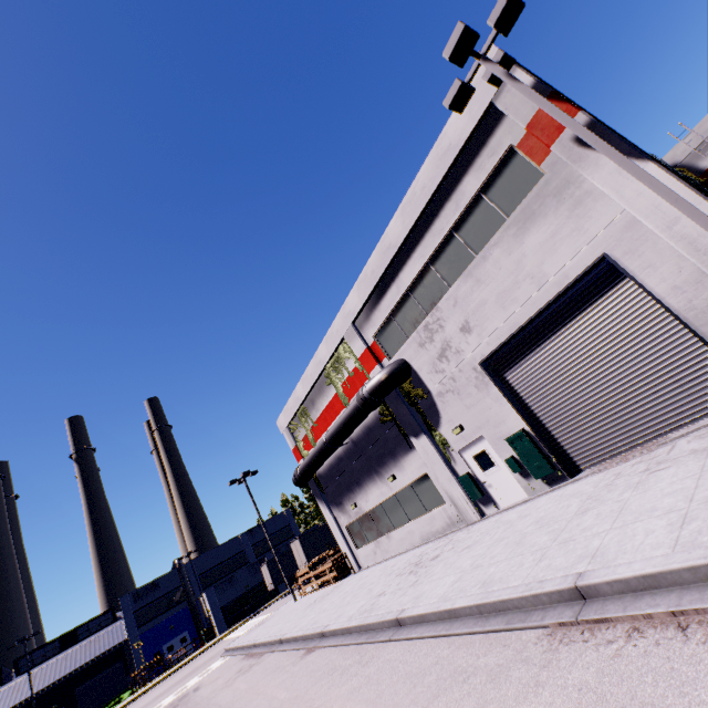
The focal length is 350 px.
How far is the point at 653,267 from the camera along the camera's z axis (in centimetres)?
858

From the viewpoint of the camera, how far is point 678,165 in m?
23.4

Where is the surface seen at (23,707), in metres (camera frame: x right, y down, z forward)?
(-38.86, 41.59, 41.66)

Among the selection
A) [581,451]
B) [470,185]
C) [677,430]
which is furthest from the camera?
[470,185]

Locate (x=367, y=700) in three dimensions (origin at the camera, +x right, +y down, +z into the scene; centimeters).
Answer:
(24, 601, 614)

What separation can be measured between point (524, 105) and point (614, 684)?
12151 millimetres

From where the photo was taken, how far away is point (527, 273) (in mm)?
10828

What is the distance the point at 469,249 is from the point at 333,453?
13093 millimetres

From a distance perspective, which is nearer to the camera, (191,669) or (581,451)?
(581,451)

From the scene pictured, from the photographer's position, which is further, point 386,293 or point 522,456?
point 386,293

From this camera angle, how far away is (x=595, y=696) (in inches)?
136

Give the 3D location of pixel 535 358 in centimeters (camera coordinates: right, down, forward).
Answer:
(587, 16, 1141)

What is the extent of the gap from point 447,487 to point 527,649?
10.1 meters

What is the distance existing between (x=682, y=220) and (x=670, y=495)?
608cm

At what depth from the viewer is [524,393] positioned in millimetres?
11906

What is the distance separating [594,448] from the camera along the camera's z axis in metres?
10.6

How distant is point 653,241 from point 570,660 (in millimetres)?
8952

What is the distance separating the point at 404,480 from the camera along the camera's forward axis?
55.4 feet

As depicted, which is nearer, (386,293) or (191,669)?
(386,293)

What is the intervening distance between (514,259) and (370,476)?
13.0m

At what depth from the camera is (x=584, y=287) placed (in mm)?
10016

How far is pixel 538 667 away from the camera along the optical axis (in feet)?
14.2

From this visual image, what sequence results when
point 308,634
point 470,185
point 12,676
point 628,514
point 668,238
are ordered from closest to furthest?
point 628,514 < point 668,238 < point 470,185 < point 308,634 < point 12,676
